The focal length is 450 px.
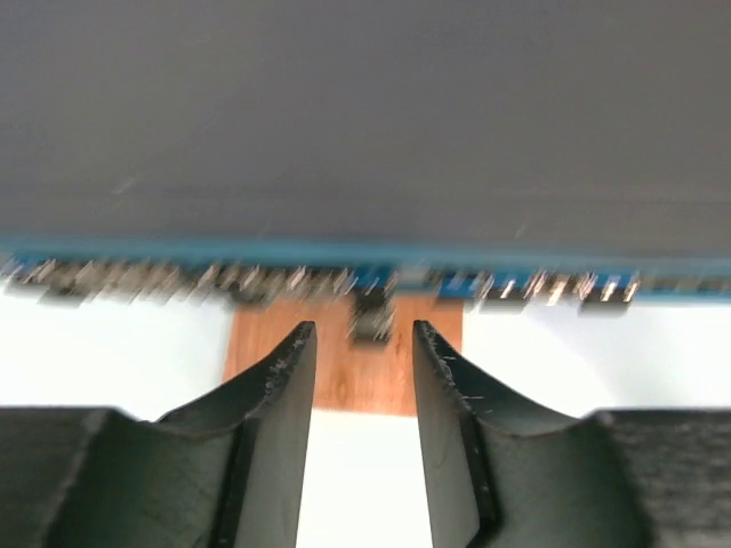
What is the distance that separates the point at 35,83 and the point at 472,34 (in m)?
0.146

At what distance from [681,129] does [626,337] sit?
33.7 centimetres

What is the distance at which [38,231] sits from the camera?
0.435ft

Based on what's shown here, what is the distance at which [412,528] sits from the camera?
0.375m

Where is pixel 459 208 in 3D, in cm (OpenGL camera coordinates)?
(2.5, 1.9, -12.5)

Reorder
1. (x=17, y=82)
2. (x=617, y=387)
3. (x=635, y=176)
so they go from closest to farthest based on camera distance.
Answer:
(x=635, y=176) → (x=17, y=82) → (x=617, y=387)

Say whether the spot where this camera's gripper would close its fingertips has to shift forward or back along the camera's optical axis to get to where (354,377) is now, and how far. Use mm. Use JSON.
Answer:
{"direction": "forward", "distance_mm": 255}

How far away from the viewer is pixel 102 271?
13.7 centimetres

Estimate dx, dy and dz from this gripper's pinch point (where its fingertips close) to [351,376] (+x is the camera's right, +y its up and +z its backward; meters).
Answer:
(-0.015, -0.072, -0.255)

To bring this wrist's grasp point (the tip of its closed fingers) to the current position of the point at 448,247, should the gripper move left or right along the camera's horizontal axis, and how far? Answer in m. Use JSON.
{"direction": "right", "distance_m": 0.023}

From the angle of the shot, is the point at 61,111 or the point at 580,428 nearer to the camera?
the point at 580,428

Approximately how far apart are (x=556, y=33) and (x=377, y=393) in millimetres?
319

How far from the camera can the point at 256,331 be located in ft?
1.385

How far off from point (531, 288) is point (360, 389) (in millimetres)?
296

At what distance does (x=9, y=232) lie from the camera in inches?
5.24

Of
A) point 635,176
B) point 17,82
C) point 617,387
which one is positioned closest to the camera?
point 635,176

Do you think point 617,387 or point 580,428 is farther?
point 617,387

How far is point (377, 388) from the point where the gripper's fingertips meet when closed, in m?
0.264

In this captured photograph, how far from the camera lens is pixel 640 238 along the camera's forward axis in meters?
0.119

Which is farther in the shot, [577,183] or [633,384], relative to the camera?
[633,384]

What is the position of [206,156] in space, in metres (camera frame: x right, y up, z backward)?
(-0.050, 0.037, -0.136)

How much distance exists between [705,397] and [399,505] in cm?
29.0

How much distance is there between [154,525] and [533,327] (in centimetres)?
41.5

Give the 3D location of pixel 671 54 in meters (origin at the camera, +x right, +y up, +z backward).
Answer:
(0.094, 0.069, -0.137)

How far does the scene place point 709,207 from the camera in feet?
0.395

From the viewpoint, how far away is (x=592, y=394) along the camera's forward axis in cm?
40.0

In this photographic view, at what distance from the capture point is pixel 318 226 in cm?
12.6
